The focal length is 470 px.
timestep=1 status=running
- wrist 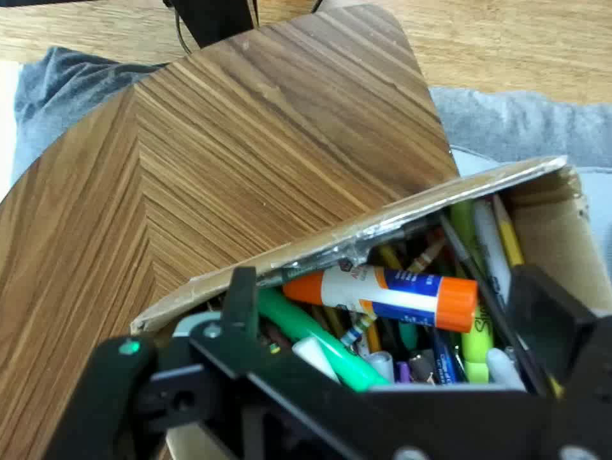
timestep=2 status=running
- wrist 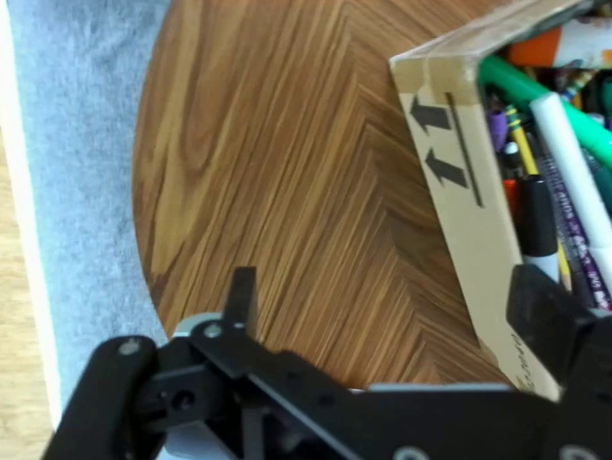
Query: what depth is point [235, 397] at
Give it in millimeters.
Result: 100
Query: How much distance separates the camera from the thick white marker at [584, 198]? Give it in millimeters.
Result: 280
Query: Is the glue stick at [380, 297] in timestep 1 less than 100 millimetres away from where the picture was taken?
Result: no
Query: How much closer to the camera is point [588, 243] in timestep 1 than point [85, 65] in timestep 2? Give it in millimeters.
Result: 486
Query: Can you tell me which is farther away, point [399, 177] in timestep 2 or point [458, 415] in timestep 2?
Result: point [399, 177] in timestep 2
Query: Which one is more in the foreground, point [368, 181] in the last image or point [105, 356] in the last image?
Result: point [105, 356] in the last image
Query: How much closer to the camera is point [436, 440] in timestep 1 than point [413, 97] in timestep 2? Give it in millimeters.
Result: 196
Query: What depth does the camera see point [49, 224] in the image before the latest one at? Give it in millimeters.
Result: 298
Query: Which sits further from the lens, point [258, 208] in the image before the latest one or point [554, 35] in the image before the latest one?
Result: point [554, 35] in the image before the latest one
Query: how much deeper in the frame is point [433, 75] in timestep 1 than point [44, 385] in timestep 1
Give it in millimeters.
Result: 786
